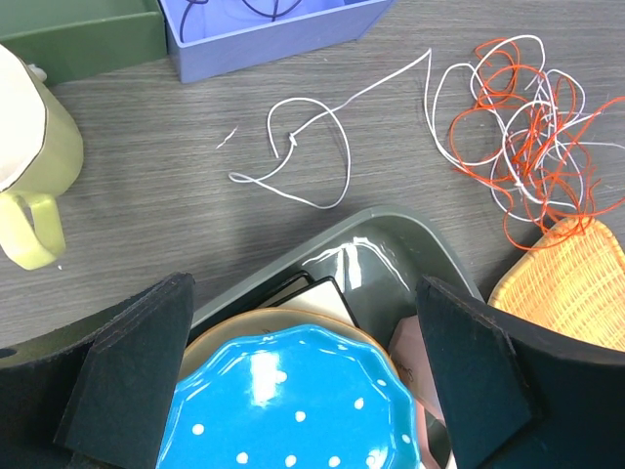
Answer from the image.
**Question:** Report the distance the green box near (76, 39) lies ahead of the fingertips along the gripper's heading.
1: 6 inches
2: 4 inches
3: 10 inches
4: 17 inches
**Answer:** 1

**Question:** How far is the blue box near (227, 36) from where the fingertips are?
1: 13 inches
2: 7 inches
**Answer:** 2

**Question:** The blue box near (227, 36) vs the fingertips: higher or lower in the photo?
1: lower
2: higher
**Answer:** 2

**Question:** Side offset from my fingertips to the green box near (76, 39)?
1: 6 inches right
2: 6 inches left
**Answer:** 2

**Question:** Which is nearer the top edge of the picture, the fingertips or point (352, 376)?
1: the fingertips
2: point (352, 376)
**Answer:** 1

